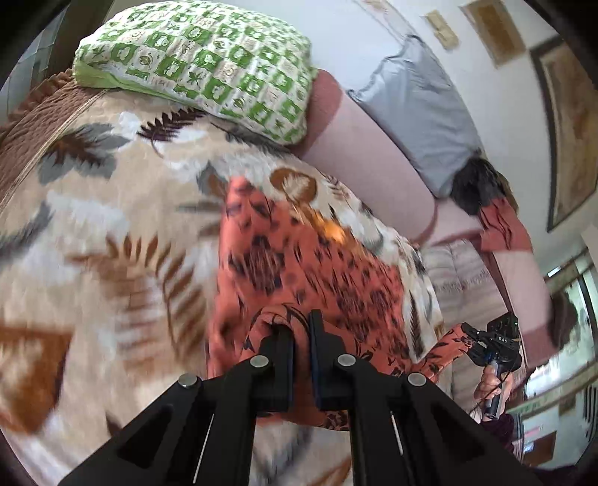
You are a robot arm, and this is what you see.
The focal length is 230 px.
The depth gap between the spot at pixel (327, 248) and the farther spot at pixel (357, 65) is 6 inches.
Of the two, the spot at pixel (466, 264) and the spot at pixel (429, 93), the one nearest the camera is the spot at pixel (429, 93).
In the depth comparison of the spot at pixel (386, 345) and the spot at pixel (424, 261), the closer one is the spot at pixel (386, 345).
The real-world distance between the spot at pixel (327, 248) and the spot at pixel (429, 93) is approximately 28 inches.
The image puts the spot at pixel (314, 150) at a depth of 22 inches.
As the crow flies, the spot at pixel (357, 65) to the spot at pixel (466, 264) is 37 inches.
